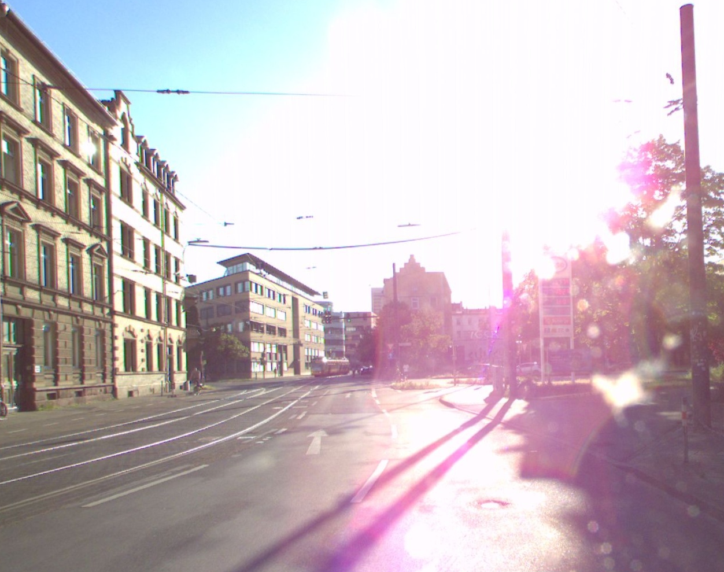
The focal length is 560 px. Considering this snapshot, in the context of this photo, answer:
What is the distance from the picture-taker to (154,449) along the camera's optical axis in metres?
12.7

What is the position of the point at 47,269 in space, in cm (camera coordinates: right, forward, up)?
(-1380, 2985, 45)

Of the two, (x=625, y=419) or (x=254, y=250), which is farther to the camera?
(x=254, y=250)

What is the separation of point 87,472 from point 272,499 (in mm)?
4630

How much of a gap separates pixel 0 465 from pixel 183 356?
3923 cm

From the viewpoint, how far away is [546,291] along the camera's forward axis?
2832 cm

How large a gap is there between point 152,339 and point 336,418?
27.5m

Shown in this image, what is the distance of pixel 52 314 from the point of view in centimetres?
2934

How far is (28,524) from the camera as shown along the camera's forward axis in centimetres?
647

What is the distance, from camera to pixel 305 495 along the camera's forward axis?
697 cm

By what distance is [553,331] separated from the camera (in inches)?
1103

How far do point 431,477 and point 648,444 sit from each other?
4.40 m

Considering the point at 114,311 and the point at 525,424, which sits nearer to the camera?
the point at 525,424

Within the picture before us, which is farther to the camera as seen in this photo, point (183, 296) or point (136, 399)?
point (183, 296)

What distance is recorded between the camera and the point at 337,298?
30.7 meters

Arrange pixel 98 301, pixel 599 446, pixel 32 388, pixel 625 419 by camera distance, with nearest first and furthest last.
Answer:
pixel 599 446
pixel 625 419
pixel 32 388
pixel 98 301

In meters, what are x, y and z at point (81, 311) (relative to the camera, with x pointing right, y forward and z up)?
(-13.62, 32.44, -1.56)

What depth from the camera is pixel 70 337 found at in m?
31.6

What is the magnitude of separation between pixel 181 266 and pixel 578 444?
1797 inches

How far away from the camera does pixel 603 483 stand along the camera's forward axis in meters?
6.56

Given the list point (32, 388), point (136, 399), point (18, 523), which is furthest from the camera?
point (136, 399)

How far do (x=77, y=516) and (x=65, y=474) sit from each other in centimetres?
377

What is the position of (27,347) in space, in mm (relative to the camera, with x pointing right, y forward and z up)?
(-13593, 27301, -2826)
